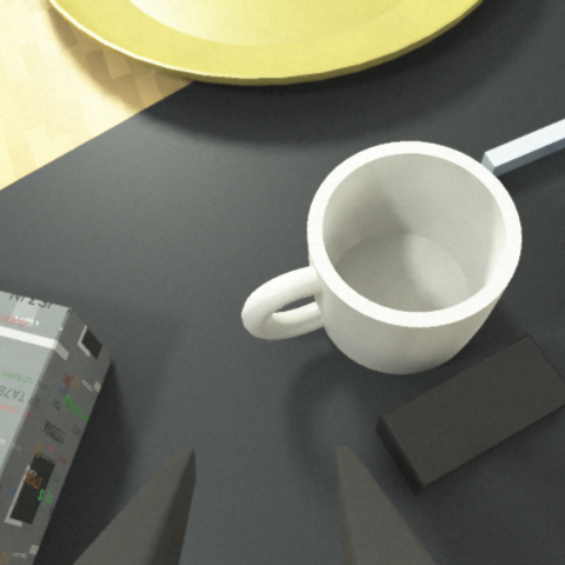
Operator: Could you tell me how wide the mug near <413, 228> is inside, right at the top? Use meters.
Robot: approx. 0.061 meters
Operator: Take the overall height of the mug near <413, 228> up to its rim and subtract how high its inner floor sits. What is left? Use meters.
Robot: approx. 0.054 meters
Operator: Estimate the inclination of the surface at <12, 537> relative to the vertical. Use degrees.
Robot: approx. 0 deg
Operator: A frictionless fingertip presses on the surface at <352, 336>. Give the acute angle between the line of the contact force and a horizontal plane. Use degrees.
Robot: approx. 2 deg
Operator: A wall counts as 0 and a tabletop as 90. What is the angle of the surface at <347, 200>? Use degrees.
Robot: approx. 1 deg
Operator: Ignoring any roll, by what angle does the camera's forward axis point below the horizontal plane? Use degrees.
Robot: approx. 65 deg
